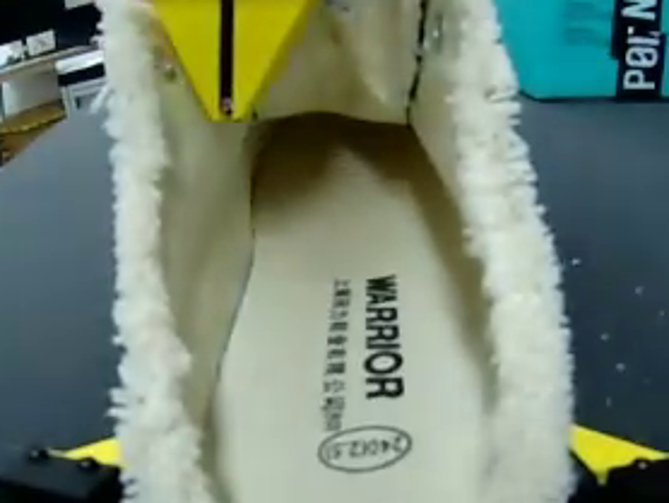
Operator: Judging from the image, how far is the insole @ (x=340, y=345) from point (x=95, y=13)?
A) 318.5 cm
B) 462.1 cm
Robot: A
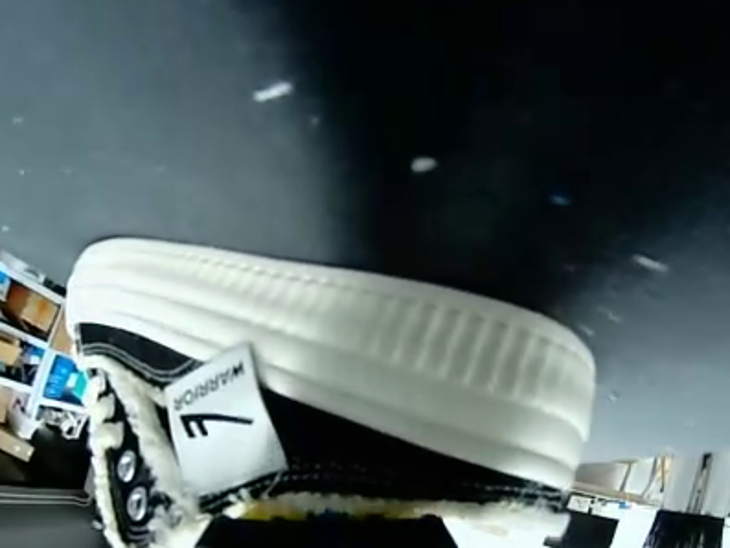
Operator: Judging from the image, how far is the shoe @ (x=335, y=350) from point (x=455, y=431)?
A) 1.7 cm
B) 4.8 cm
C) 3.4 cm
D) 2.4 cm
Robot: C
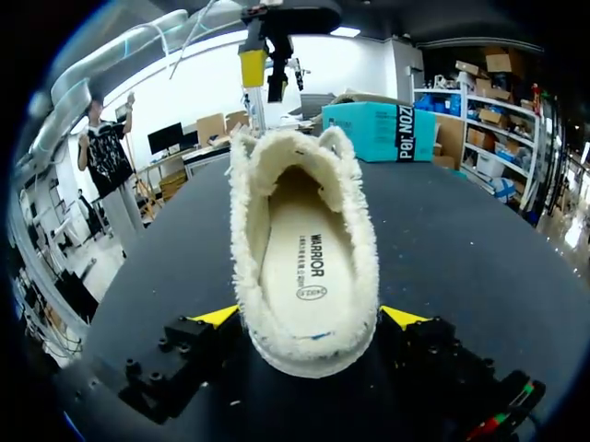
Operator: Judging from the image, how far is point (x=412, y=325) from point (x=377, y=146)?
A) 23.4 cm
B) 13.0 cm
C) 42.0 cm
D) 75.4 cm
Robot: C
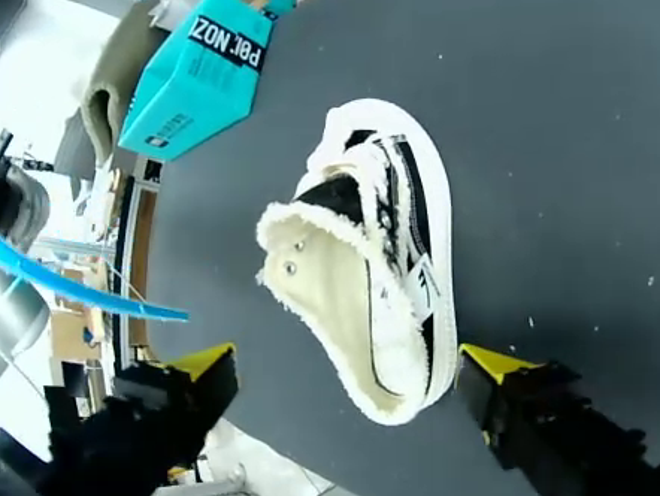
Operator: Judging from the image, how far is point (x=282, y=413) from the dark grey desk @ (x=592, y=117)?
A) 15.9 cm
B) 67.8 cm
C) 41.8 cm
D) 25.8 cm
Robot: C
